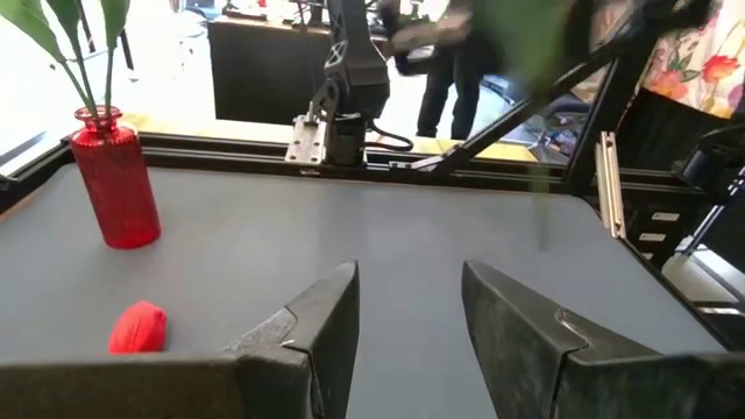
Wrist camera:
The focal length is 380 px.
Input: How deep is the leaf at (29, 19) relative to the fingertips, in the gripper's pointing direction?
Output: The approach depth from the fingertips to the leaf at (29, 19) is about 0.212 m.
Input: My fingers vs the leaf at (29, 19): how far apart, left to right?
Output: The left-right offset of the leaf at (29, 19) with respect to the end effector is 0.268 m to the left.
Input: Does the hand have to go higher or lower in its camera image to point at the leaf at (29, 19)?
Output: In the camera picture, the jaws need to travel toward the leaf at (29, 19) by going up.
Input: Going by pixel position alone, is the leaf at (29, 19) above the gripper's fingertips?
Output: Yes.
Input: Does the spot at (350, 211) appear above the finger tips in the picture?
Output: Yes.
